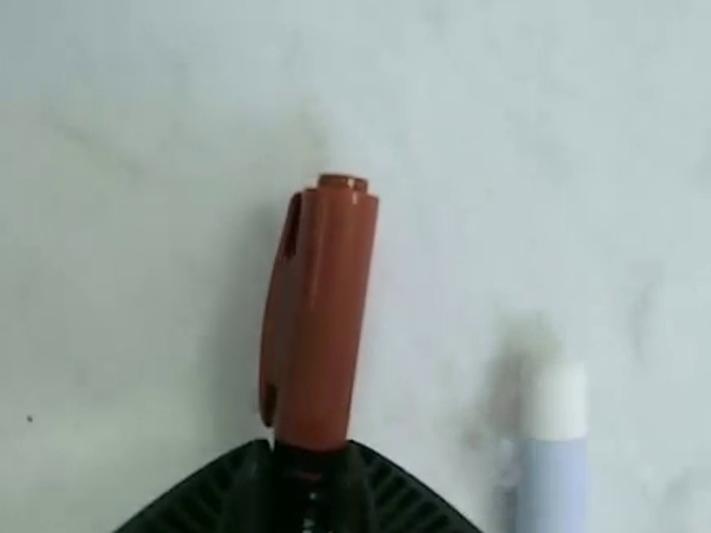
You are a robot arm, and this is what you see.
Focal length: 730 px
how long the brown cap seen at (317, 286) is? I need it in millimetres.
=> 46mm
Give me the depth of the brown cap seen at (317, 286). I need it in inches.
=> 4.8in
